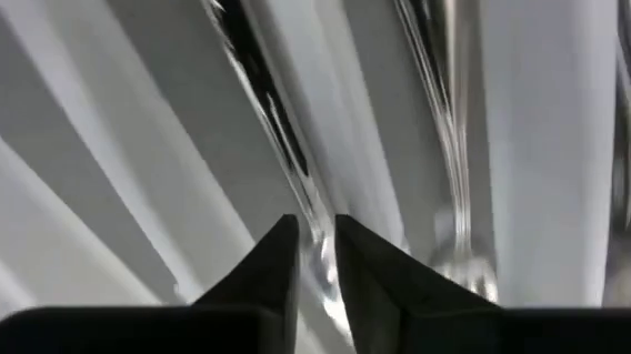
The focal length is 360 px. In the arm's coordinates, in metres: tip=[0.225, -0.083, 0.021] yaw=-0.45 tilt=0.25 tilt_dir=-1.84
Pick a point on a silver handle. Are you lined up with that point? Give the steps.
Silver handle: at (266, 110)
Spot straight below the gripper: (303, 178)
Offset right in the picture ≈ -0.013 m
Offset up in the picture ≈ 0.027 m
Picture right, in the arm's axes = (cos(yaw), sin(yaw)) = (cos(-0.45), sin(-0.45)) = (0.900, -0.435)
Picture up, in the arm's axes = (-sin(yaw), cos(yaw)) = (0.435, 0.900)
Move = offset right × picture right + offset up × picture up = -0.013 × (0.900, -0.435) + 0.027 × (0.435, 0.900) = (0.000, 0.030) m
Goal = tip + move = (0.225, -0.083) + (0.000, 0.030) = (0.225, -0.053) m
Distance to move = √(0.000² + 0.030²) = 0.030 m
Lined up (within 0.02 m)? 0.030 ≥ 0.02, so no
